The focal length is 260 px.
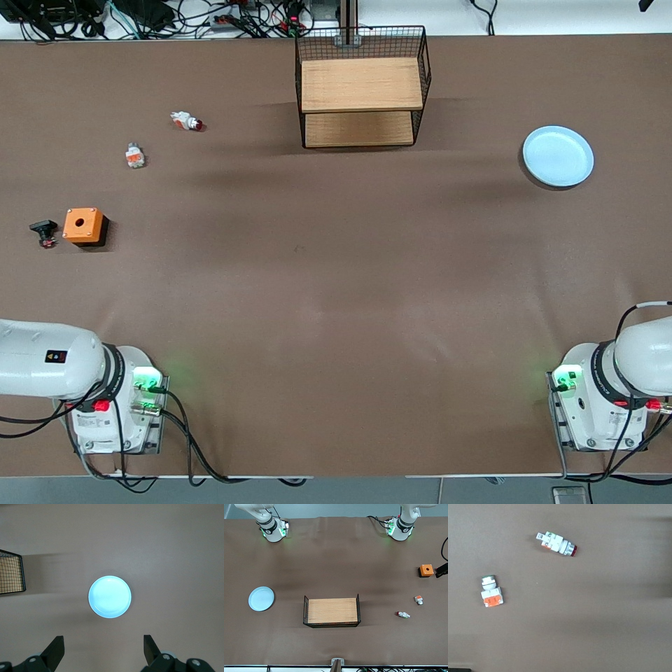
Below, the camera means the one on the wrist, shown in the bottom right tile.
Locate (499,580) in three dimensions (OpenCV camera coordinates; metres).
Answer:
(-0.129, -0.017, 0.541)

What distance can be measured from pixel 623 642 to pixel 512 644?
251 millimetres

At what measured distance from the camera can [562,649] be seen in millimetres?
575

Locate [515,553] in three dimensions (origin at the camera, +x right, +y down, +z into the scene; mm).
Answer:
(-94, -72, 538)

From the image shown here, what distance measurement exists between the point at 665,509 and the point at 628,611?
22.6 cm

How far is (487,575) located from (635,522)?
0.33m

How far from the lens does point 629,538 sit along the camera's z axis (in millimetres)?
563

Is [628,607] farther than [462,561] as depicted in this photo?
Yes

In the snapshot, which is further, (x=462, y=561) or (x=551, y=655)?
(x=551, y=655)

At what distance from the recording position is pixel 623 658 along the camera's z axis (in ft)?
1.95

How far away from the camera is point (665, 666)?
607 mm

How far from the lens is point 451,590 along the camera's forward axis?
1.743 ft

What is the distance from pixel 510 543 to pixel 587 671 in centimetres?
33.4

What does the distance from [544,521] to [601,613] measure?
233 millimetres

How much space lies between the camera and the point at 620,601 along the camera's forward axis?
0.58m

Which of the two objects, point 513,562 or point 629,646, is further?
point 629,646

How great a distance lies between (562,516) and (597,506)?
7.4 cm

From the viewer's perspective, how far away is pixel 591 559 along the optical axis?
55.9 centimetres

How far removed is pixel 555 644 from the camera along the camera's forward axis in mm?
572

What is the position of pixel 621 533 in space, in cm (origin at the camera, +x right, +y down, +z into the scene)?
(12.7, -11.4, 56.0)

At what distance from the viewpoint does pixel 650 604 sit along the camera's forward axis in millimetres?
585
